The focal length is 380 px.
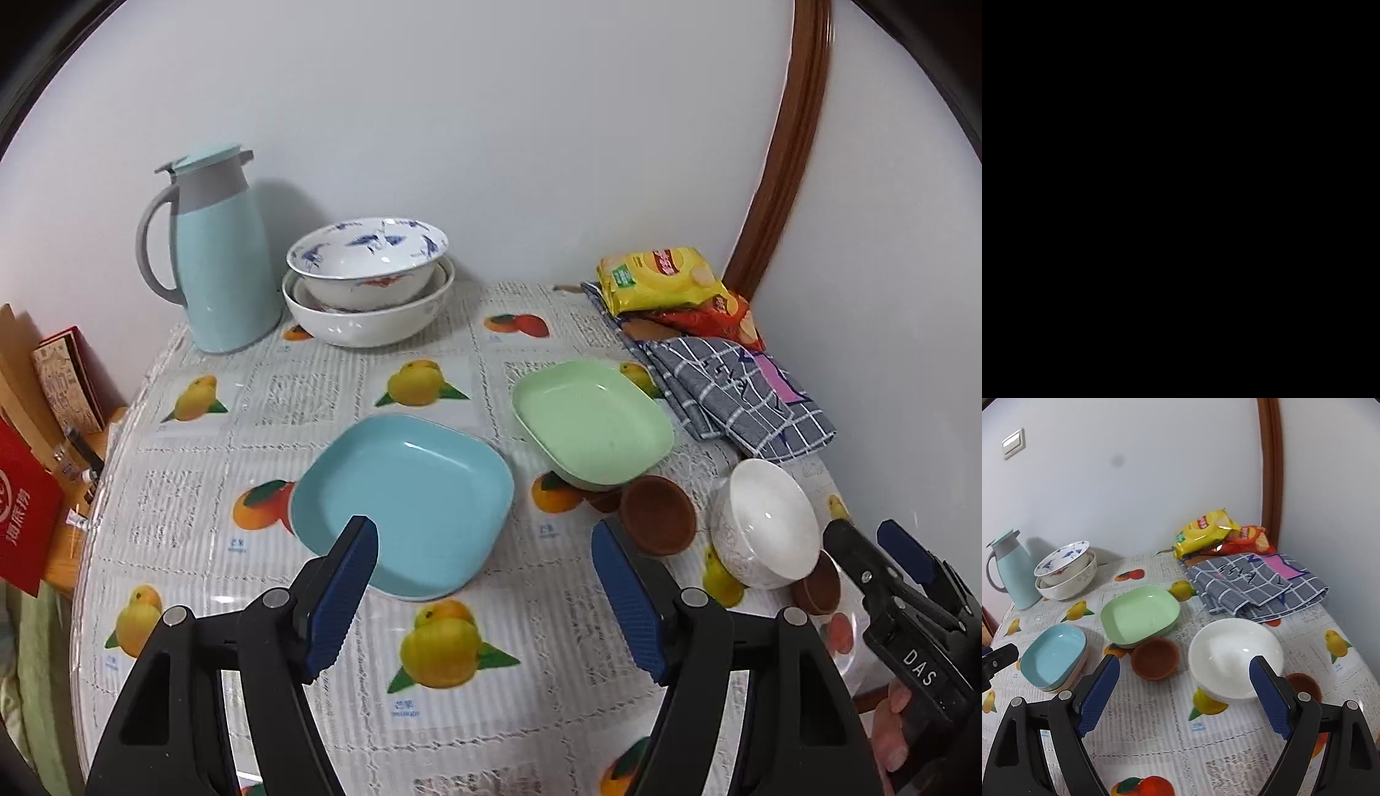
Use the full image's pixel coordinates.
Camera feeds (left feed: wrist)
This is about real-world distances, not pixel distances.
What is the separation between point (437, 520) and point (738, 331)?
49.9 centimetres

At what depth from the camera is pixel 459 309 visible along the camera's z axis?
469 millimetres

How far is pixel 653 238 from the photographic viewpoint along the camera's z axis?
0.538 meters

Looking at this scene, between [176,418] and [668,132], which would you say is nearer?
[176,418]

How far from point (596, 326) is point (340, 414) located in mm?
349

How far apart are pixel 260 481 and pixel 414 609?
0.537 feet

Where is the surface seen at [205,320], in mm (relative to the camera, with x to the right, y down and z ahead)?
(-318, -121, 333)

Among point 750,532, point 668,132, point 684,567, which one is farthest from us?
point 668,132

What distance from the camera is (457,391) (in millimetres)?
365

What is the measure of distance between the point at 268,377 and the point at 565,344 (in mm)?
342

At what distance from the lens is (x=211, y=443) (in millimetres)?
286

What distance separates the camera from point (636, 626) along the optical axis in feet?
0.245

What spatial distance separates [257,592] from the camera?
21.5 cm

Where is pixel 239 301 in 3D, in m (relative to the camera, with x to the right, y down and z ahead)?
(-0.274, -0.140, 0.341)

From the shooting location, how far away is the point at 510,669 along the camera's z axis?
21.0 centimetres

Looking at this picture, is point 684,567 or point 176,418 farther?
point 176,418

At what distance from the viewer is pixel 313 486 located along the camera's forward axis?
0.829ft
